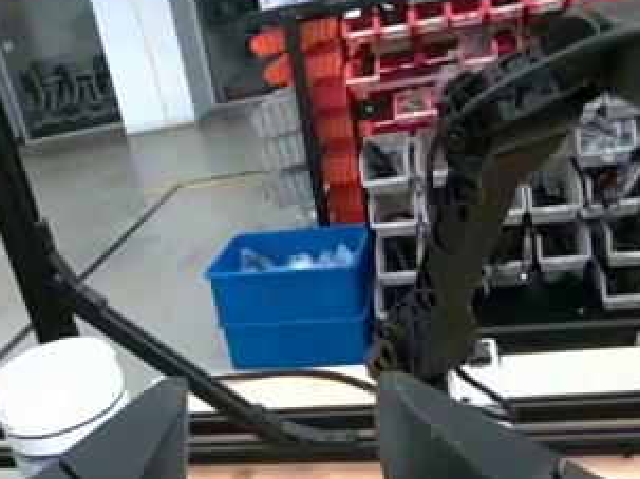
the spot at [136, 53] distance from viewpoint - 548 cm
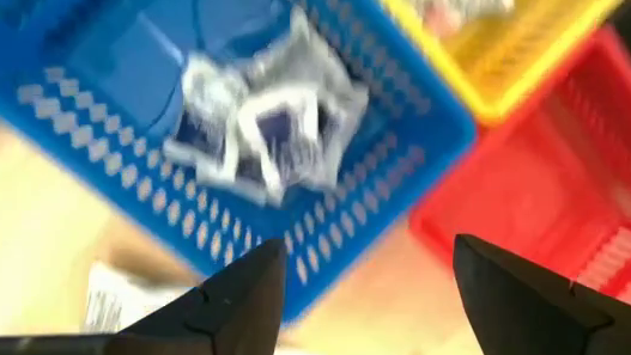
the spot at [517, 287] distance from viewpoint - 7 cm
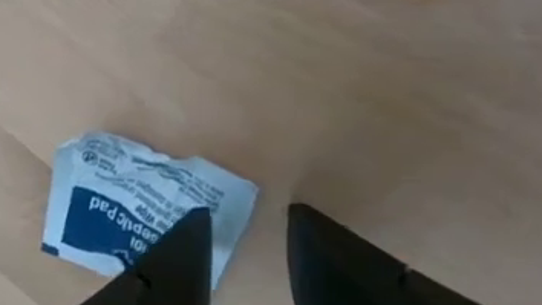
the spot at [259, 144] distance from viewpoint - 9 cm
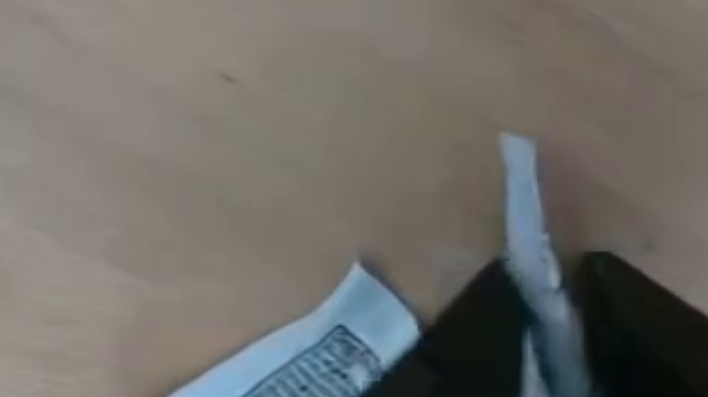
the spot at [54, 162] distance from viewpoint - 11 cm
